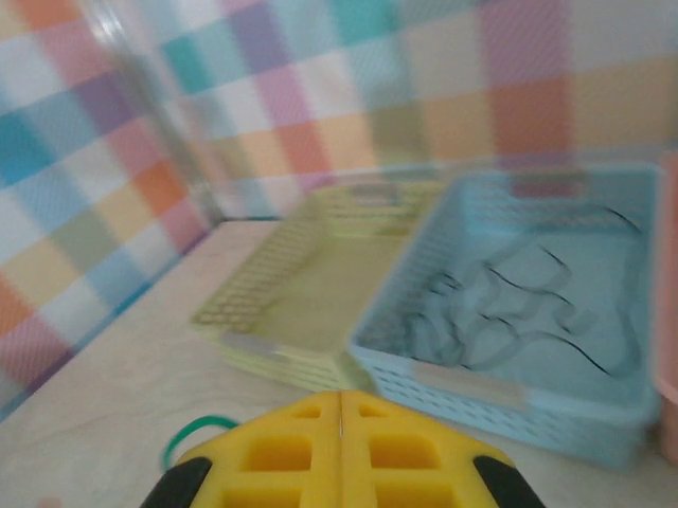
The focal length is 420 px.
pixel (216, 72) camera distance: 68.3 cm.
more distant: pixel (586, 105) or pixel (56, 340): Pixel (56, 340).
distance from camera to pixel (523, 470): 30.2 cm.
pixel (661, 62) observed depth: 40.1 cm.
